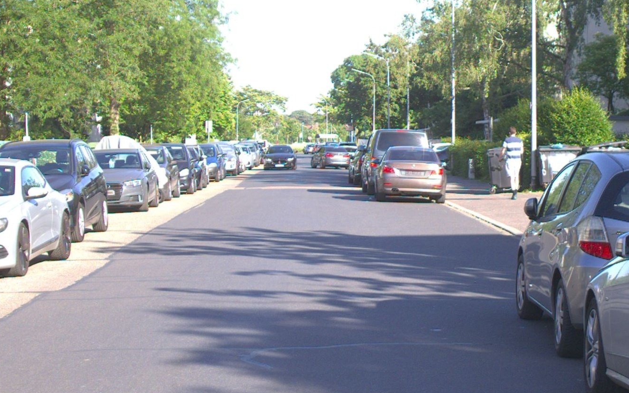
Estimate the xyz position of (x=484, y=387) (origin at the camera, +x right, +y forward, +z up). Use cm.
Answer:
(109, 1041, -121)

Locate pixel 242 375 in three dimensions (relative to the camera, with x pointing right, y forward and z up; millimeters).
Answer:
(-475, 10666, -1170)

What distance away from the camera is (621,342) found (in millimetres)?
9165

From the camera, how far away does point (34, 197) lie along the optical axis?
19213 millimetres

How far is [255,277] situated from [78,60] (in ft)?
144

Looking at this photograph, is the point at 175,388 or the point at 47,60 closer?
the point at 175,388

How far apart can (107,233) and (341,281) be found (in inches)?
423

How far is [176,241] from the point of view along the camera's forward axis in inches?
984

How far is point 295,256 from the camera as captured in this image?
21.7m

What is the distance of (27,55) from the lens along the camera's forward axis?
199 ft

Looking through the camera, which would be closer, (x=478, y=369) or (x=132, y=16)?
(x=478, y=369)

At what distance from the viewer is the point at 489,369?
11125 mm

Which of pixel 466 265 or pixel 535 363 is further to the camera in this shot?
pixel 466 265

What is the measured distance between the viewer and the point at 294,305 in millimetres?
15298

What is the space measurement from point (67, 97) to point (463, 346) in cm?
5046

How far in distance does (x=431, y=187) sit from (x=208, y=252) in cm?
1939

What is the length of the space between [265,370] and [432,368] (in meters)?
1.20

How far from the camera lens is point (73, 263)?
2108 centimetres

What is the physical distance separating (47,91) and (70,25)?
2.58m

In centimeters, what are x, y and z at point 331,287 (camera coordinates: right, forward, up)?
(17, 1721, -96)

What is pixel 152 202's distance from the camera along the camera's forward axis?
116ft

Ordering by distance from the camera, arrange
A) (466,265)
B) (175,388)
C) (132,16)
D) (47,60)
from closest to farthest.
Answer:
1. (175,388)
2. (466,265)
3. (47,60)
4. (132,16)

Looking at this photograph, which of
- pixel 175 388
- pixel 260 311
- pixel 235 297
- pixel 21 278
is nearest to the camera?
pixel 175 388
